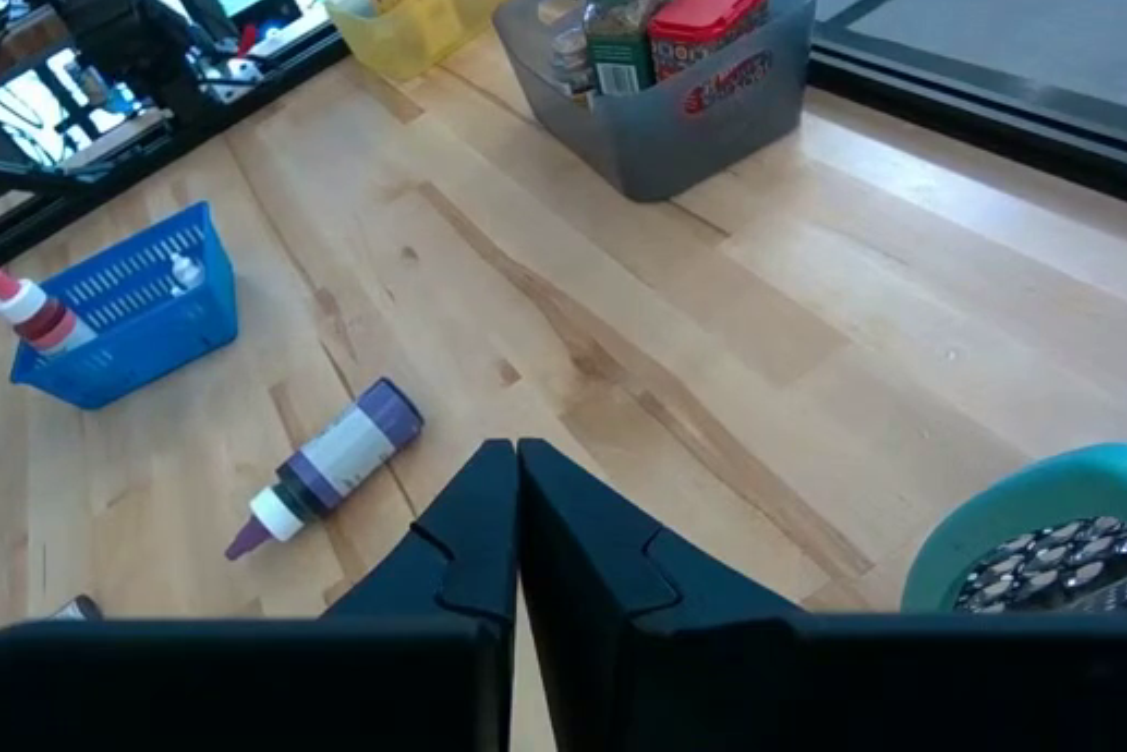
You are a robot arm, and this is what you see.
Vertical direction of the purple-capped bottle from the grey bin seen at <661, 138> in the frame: down
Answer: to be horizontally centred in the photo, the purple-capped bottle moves right.
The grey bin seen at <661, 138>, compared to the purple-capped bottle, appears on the right side in the image.
